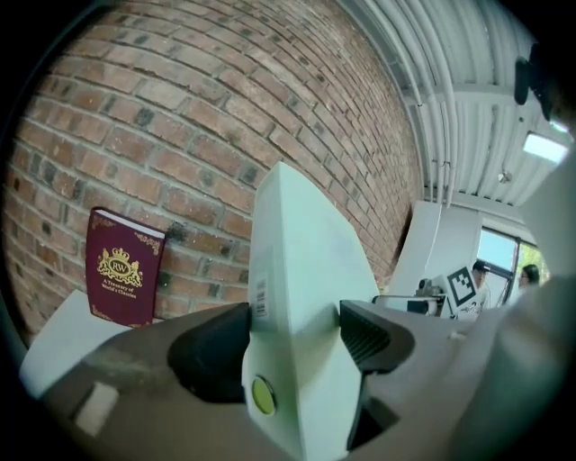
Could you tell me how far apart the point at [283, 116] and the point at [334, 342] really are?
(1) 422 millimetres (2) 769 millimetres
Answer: 1
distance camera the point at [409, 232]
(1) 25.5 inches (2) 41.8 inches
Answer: 2
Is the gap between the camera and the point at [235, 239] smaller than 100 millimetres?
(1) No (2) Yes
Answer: 1
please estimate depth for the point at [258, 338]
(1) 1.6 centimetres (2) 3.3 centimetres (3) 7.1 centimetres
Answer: 3
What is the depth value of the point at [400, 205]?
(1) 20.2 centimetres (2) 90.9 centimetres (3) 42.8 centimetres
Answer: 2
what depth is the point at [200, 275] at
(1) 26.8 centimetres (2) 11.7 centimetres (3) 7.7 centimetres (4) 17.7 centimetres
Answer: 1
